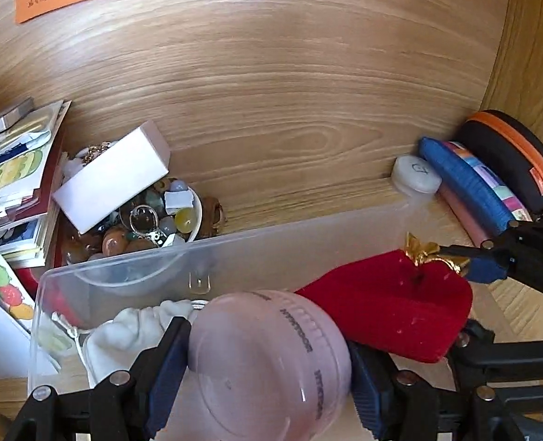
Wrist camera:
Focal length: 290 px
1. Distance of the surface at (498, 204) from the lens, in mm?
239 millimeters
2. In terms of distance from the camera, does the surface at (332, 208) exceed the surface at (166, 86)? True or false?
True
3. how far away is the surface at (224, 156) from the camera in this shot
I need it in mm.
253 millimeters
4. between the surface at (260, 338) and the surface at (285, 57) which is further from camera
The surface at (285, 57)
